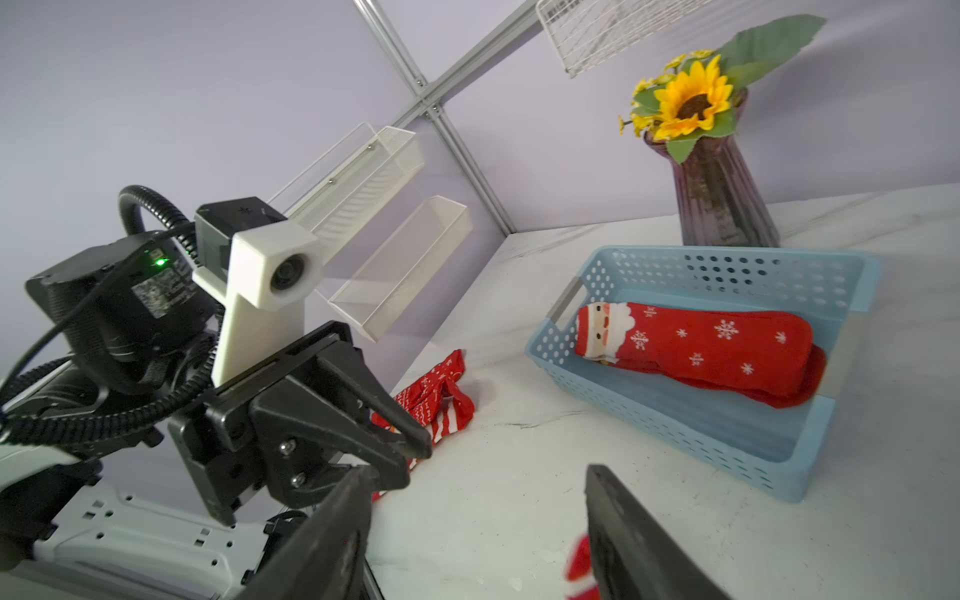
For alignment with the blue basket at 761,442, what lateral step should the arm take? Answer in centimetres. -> 27.0 cm to the right.
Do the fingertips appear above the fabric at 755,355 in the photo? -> No.
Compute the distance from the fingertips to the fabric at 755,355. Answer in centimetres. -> The fabric at 755,355 is 38.7 cm away.
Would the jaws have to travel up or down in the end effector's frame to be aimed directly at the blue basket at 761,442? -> The gripper should go down.
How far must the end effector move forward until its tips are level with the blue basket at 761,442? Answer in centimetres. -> 16.5 cm from the fingertips.
